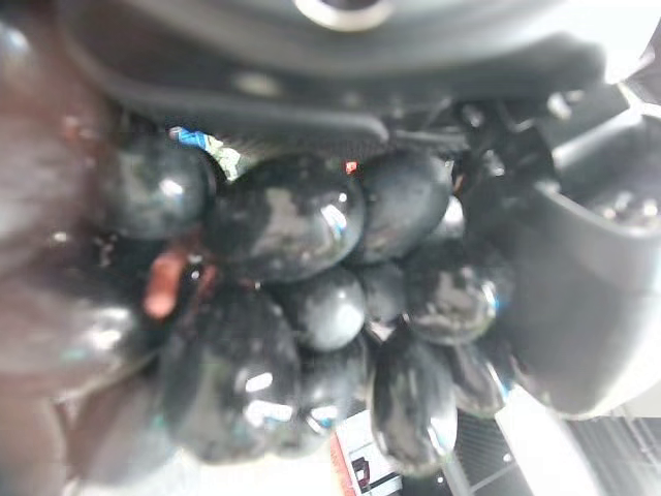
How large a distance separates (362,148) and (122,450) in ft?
0.273

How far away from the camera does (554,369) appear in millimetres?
77

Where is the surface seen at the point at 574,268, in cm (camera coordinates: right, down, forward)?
(4.8, 0.2, 6.6)

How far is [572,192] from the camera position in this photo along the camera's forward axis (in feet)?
0.216

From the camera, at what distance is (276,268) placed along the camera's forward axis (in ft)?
0.209

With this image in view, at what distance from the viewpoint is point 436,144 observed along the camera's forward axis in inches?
2.70

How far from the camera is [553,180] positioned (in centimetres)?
6.6

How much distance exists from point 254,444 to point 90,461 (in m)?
0.037

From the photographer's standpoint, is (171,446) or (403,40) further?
(171,446)

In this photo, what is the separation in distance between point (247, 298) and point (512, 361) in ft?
0.228

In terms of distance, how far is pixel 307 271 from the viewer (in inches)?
2.58

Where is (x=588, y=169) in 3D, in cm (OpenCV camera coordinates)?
(5.0, -1.8, 6.6)

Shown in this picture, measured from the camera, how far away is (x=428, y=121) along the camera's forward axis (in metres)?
0.063

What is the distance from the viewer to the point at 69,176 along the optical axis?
61 mm

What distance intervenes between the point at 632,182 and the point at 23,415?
0.127 m

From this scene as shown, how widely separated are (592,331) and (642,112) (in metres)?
0.047

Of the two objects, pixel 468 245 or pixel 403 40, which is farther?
pixel 468 245

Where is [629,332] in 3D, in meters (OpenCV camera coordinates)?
(0.058, 0.015, 0.064)

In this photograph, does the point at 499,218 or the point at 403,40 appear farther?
the point at 499,218

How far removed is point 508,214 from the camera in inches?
2.85

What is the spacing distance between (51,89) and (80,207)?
0.022 meters
